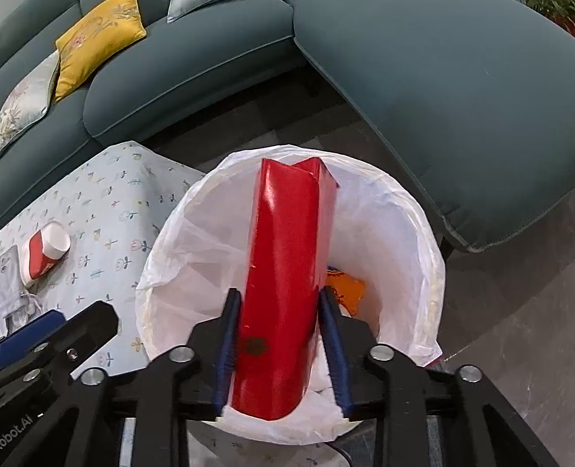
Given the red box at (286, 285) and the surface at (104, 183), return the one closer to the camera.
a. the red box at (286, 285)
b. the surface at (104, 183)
a. the red box at (286, 285)

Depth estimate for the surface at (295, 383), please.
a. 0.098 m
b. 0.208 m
a. 0.098 m

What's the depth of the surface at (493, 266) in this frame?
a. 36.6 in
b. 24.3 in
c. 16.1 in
b. 24.3 in

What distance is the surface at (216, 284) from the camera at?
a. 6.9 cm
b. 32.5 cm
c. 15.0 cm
b. 32.5 cm

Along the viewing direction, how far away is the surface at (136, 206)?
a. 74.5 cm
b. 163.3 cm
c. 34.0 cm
c. 34.0 cm

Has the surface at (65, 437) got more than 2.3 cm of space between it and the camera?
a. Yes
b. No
a. Yes

